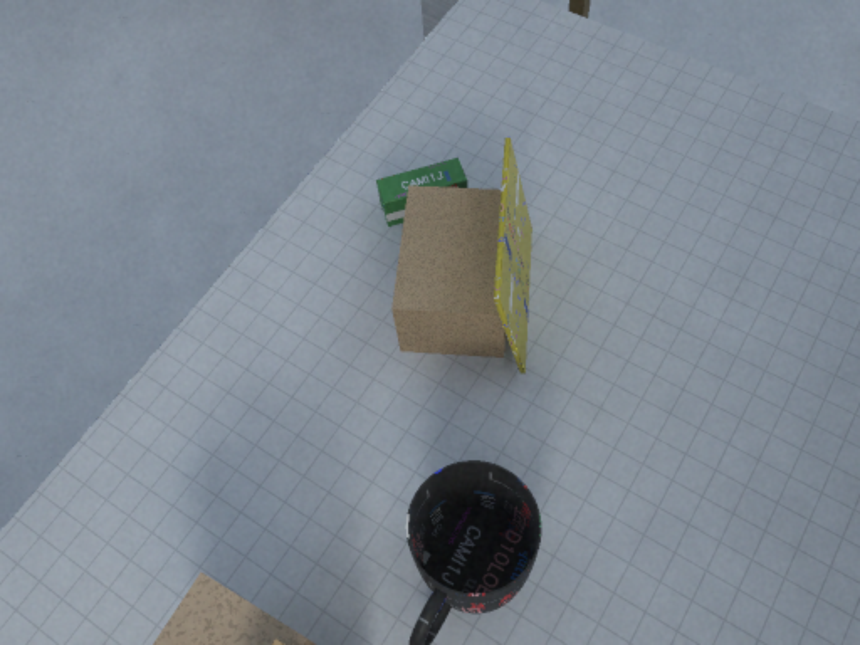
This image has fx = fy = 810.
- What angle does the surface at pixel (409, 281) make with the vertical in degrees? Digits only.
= 90
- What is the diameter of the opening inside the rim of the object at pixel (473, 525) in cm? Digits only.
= 8.7
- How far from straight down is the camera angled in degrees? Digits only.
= 28
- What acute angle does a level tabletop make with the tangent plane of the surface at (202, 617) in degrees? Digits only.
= 0
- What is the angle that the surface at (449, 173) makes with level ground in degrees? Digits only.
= 1
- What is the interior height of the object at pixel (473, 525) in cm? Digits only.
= 9.7
